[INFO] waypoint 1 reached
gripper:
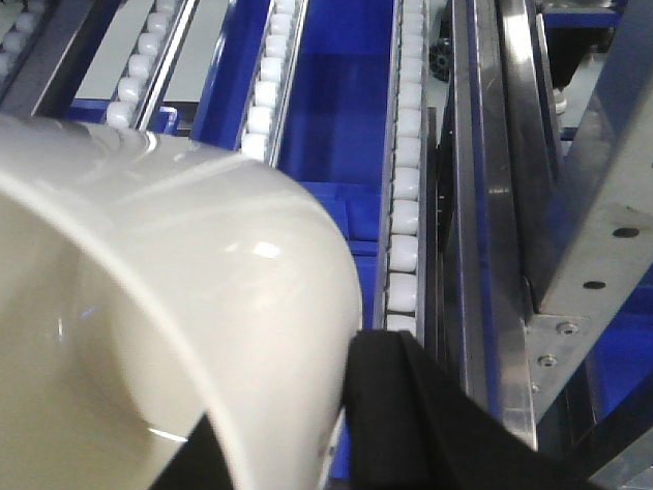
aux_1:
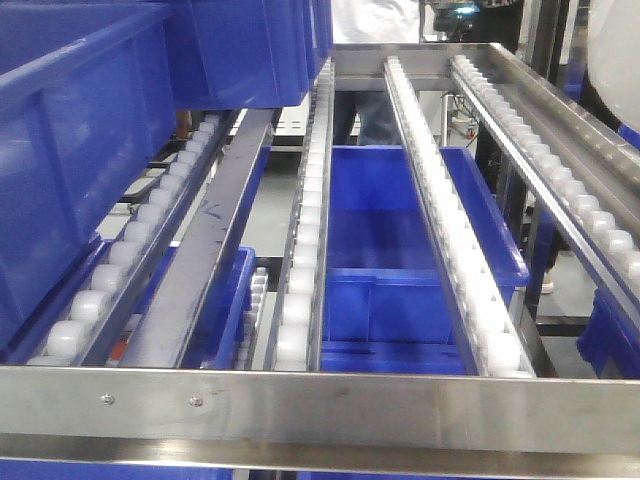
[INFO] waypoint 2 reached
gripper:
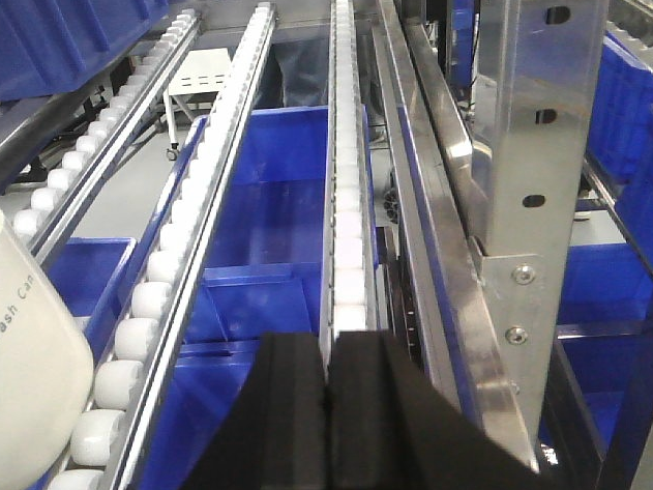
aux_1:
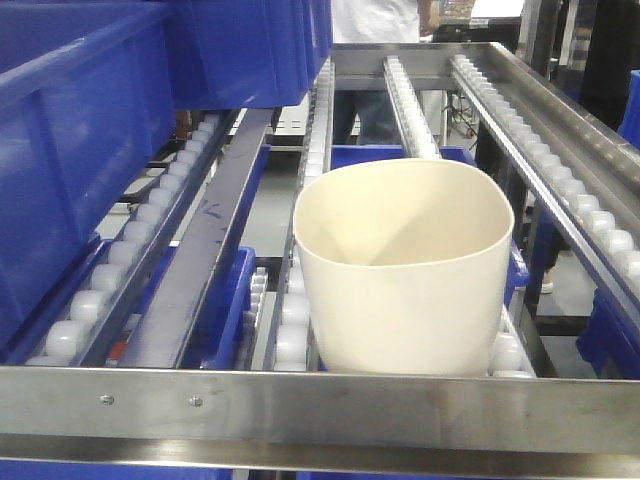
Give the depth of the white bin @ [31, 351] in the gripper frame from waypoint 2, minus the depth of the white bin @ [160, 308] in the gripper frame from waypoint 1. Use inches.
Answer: 7.7
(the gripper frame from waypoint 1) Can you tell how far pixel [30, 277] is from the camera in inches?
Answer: 5.8
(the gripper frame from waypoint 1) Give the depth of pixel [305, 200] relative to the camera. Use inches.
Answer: 4.5
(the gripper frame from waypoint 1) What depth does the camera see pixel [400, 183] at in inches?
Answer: 17.3
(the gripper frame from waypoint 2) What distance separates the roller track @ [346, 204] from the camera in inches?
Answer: 16.5
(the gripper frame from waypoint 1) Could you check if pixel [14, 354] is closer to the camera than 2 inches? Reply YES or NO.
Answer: NO
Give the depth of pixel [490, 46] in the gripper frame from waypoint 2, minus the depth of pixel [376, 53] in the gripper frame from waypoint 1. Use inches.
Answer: -28.4
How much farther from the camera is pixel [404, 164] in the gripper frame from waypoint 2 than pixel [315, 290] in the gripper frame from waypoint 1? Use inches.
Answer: 14.8
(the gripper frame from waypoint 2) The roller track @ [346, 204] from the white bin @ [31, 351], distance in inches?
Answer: 9.6
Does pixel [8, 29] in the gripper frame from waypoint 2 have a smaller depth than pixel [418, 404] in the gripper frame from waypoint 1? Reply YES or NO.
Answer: NO
